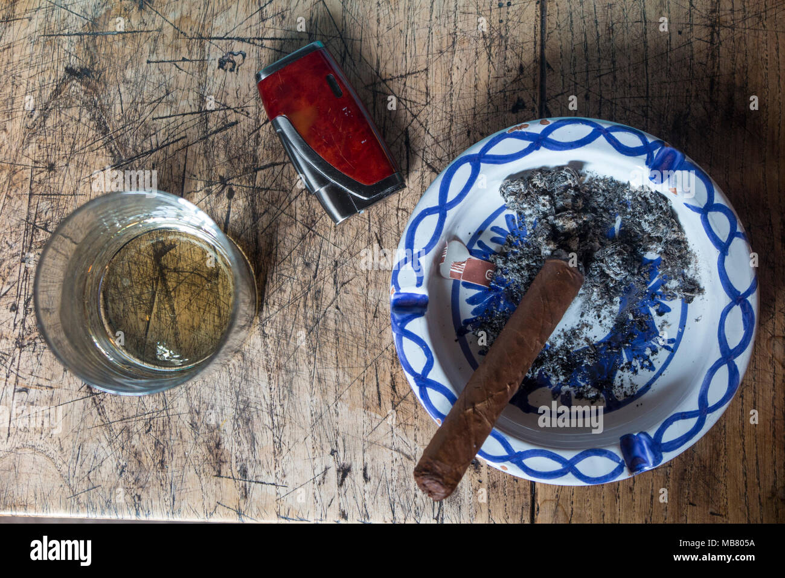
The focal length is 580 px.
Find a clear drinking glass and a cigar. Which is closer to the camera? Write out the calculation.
Clear drinking glass: at (142, 293), depth ≈ 26.5 cm
Cigar: at (497, 379), depth ≈ 21.2 cm
Depths: 21.2 < 26.5
Answer: cigar
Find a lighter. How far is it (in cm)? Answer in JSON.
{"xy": [328, 131], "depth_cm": 24.6}
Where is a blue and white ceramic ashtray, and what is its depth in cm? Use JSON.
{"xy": [679, 356], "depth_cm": 24.0}
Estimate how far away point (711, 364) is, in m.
0.228
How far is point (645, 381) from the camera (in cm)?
24.3
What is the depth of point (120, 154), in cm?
27.4
